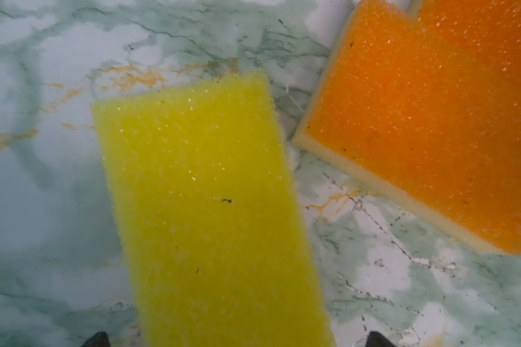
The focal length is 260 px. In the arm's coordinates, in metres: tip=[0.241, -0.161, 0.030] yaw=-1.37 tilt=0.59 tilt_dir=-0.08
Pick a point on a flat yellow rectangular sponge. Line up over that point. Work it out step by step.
Flat yellow rectangular sponge: at (210, 246)
Going straight down, the gripper lands at: (231, 343)
Gap right in the picture ≈ -0.007 m
Gap up in the picture ≈ 0.034 m
Picture right, in the arm's axes = (cos(yaw), sin(yaw)) = (cos(-1.37), sin(-1.37)) = (0.199, -0.980)
Picture up, in the arm's axes = (-sin(yaw), cos(yaw)) = (0.980, 0.199)
Move = gap right × picture right + gap up × picture up = -0.007 × (0.199, -0.980) + 0.034 × (0.980, 0.199) = (0.032, 0.014) m
New position = tip + move = (0.241, -0.161) + (0.032, 0.014) = (0.273, -0.147) m
Length of the move = √(0.032² + 0.014²) = 0.035 m
Lined up to begin with (within 0.02 m)? 0.035 ≥ 0.02, so no
